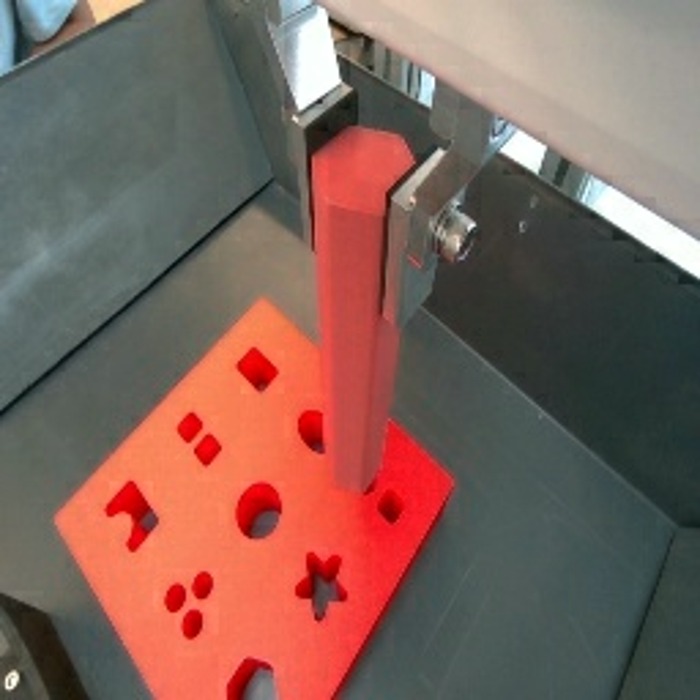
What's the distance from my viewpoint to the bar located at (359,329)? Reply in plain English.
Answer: About 5.8 inches from the camera.
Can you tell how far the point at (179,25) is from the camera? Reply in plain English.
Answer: The depth is 20.2 inches.
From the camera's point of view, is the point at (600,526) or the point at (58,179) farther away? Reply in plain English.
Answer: The more distant is the point at (58,179).
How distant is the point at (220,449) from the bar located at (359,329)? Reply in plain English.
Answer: I'd say 10.1 inches.
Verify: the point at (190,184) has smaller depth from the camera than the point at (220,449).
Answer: No.
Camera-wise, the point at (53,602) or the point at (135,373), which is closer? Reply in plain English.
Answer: The point at (53,602) is nearer the lens.
